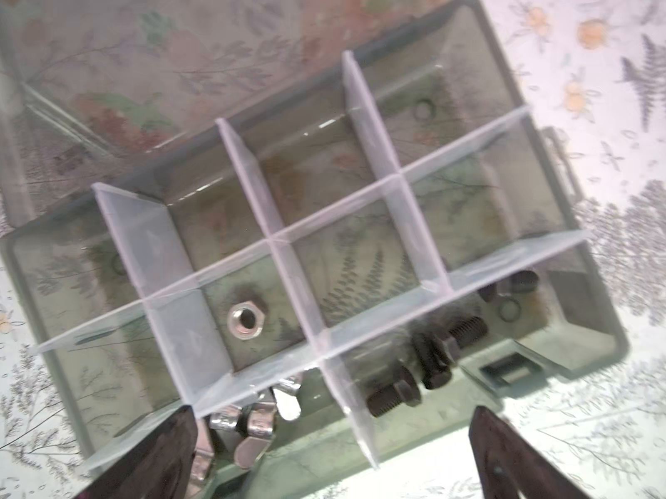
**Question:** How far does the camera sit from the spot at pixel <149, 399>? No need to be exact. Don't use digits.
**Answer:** two hundred five millimetres

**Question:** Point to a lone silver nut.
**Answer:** <247, 320>

